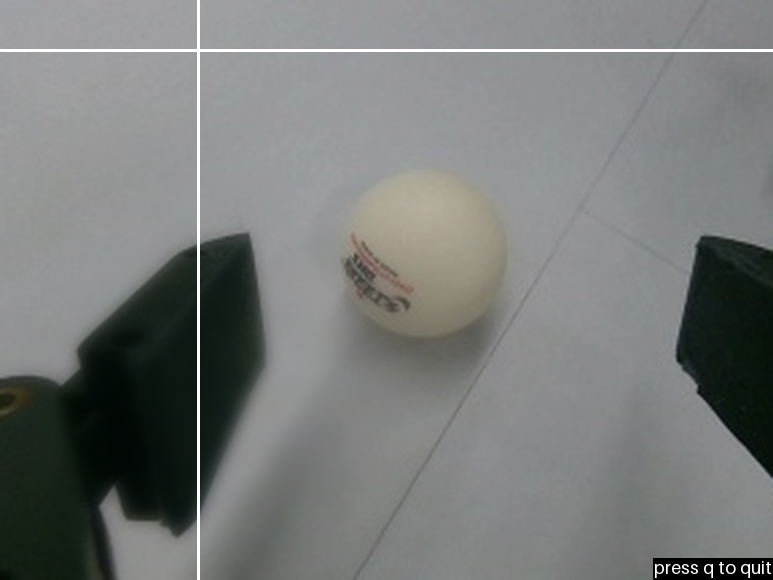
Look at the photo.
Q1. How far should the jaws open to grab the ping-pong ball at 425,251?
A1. roughly 3.7 centimetres

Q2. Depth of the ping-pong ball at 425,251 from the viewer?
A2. roughly 12.3 centimetres

